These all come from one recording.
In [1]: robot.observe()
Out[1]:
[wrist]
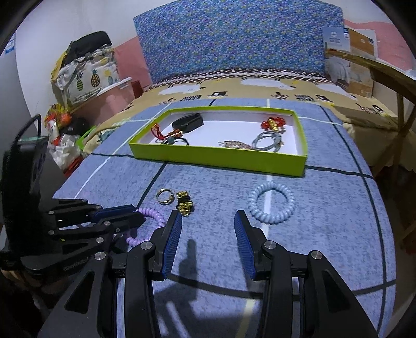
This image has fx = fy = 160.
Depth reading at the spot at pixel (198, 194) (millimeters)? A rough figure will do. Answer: 194
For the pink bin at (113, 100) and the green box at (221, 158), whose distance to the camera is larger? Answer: pink bin
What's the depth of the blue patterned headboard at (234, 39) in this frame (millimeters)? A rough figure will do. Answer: 972
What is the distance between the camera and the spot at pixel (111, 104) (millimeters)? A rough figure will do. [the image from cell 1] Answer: 912
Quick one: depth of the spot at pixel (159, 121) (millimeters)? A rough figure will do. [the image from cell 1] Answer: 328
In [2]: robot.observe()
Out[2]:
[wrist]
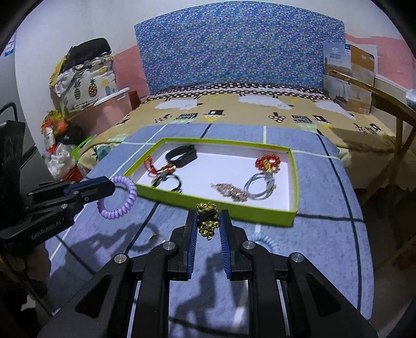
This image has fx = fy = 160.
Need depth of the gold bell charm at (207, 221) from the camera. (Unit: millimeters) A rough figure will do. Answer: 119
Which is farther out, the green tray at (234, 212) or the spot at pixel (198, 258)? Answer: green tray at (234, 212)
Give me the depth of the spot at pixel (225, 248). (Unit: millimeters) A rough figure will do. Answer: 83
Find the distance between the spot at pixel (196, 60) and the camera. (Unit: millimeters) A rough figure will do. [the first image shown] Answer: 1171
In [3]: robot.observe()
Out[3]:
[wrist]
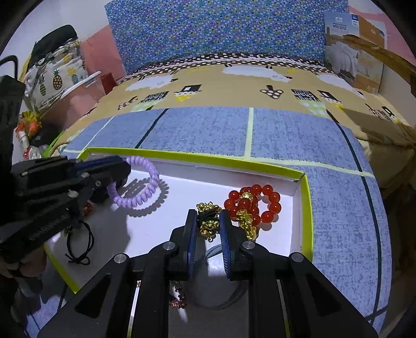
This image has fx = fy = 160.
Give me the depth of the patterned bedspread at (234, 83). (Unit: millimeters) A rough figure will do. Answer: 538
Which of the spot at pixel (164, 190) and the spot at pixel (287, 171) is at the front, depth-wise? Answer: spot at pixel (287, 171)
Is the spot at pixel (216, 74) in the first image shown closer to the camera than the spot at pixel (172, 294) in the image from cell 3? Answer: No.
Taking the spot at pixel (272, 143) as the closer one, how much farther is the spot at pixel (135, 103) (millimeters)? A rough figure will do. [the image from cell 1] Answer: 669
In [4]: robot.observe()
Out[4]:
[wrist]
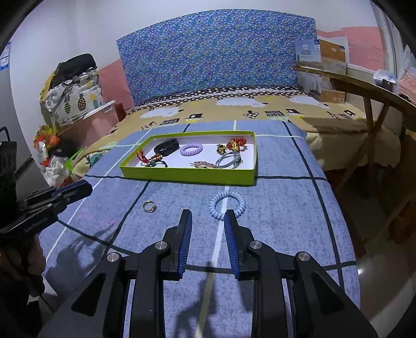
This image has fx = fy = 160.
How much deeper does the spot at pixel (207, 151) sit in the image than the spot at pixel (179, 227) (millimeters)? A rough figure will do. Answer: 267
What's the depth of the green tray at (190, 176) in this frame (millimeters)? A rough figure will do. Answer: 276
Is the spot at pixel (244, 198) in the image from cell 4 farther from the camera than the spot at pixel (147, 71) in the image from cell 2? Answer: No.
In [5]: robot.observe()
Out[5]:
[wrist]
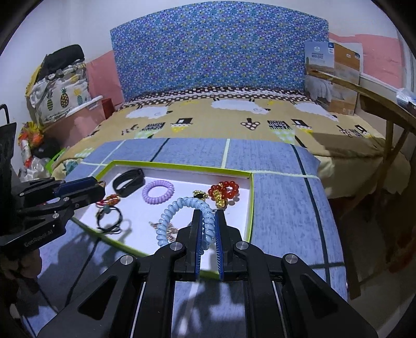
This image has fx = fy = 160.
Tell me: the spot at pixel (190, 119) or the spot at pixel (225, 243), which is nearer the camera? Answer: spot at pixel (225, 243)
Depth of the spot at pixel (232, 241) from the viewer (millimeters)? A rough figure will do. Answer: 79
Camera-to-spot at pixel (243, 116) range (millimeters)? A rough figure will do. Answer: 705
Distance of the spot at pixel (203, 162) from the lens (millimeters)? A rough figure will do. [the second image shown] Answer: 317
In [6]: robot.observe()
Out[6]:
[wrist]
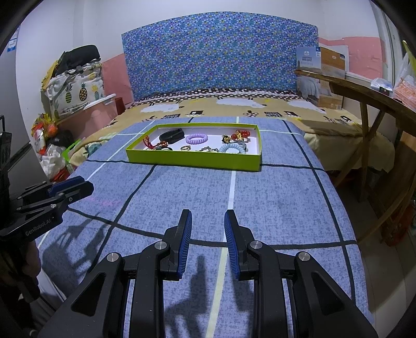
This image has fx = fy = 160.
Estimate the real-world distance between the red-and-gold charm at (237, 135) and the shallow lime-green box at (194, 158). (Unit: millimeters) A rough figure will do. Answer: 126
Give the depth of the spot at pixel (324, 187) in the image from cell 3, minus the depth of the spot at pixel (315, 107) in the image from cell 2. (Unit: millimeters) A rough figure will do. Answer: -635
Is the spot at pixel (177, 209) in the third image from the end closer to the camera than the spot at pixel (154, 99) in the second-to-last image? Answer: Yes.
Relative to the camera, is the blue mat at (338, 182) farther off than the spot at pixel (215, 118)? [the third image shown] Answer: No.
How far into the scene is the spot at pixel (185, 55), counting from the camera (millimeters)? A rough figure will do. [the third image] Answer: 977
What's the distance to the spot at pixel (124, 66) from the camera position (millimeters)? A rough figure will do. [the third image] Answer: 1051
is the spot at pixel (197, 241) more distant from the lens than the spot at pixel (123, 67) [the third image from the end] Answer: No.
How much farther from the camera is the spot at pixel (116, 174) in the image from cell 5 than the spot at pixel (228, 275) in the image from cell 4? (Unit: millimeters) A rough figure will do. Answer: 155
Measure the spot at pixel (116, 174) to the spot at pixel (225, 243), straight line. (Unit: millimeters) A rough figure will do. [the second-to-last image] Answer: 308
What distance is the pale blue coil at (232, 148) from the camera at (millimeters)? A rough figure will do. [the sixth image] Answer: 339
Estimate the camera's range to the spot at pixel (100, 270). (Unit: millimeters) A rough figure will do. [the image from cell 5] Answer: 149
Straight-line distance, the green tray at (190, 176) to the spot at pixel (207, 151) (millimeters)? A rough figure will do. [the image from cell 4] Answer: 106
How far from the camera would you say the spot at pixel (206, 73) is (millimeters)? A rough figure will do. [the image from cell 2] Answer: 1216
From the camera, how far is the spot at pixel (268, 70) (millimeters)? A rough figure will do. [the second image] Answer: 1078
